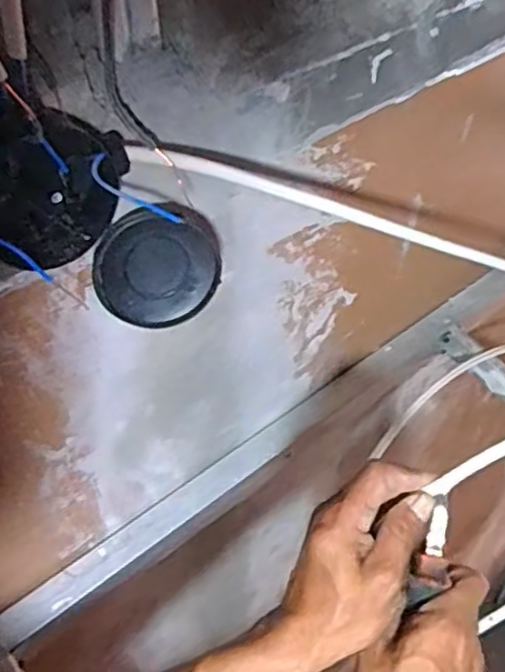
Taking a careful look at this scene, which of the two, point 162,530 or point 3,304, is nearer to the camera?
point 3,304

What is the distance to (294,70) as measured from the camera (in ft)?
1.546

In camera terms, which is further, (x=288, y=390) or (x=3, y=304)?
(x=288, y=390)

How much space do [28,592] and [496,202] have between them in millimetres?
648

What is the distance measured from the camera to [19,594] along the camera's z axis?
2.009 ft

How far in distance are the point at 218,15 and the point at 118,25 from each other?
0.070 metres

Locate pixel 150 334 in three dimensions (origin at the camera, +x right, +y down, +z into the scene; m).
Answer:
(-0.079, -0.001, 0.528)

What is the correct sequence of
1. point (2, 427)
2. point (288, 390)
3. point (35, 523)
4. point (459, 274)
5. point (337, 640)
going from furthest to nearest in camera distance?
point (459, 274)
point (288, 390)
point (35, 523)
point (2, 427)
point (337, 640)

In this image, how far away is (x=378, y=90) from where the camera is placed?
21.17 inches

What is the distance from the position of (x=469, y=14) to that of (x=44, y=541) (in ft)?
1.886

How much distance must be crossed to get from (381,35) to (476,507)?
1.484 metres

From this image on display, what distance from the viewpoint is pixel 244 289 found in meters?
0.575

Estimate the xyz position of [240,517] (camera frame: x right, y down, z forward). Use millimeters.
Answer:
(-14, 222, 831)

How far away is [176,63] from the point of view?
42.3 centimetres

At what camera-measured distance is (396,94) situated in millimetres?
555

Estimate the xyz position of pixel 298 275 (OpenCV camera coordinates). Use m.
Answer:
(0.043, -0.056, 0.619)

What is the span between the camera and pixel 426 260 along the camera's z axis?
2.454 feet

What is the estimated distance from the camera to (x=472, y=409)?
3.855 ft

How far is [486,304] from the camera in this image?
87.9cm

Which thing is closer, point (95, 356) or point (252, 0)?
point (252, 0)

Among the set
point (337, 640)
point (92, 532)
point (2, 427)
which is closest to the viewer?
point (337, 640)

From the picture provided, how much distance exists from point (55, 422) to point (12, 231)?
18.3 centimetres

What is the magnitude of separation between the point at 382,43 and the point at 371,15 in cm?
2.4
